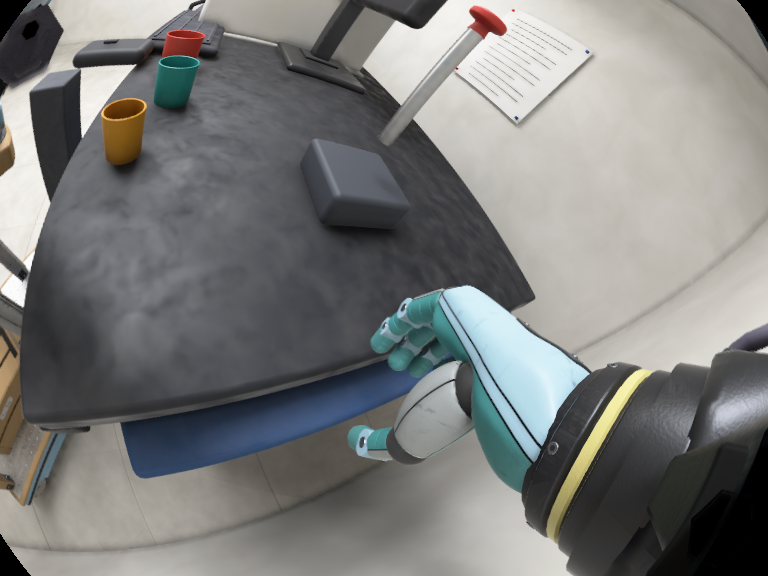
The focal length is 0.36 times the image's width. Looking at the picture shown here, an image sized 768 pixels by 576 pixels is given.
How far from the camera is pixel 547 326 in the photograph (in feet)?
4.485

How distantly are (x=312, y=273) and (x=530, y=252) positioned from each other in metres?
1.479

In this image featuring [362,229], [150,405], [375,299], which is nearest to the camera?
[150,405]

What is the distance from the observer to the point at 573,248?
1.221 metres

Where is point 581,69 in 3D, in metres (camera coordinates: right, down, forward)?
(1.153, -1.276, 0.937)

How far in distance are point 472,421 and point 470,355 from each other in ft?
0.081

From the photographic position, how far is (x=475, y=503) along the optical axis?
16.66 inches

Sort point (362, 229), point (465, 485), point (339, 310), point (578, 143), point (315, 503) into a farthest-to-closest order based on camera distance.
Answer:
1. point (578, 143)
2. point (315, 503)
3. point (465, 485)
4. point (362, 229)
5. point (339, 310)

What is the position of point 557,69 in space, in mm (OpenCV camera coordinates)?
(1034, -1302, 1031)

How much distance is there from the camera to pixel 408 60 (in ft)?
6.182

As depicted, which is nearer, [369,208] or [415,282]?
[369,208]

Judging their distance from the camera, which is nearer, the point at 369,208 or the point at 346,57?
the point at 369,208

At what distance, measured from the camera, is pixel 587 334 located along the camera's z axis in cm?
118.6

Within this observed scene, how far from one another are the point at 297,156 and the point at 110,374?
35.2cm

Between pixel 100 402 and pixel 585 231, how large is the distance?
5.521ft

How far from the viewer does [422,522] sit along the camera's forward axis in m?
0.427

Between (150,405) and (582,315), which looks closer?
(150,405)

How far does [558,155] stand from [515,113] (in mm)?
387

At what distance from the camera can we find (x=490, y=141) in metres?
1.503

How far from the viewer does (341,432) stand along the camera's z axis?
1.005 meters

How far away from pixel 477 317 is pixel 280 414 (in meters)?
0.209

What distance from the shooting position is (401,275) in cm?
34.6

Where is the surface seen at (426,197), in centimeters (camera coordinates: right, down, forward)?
(8.3, -17.7, 51.4)
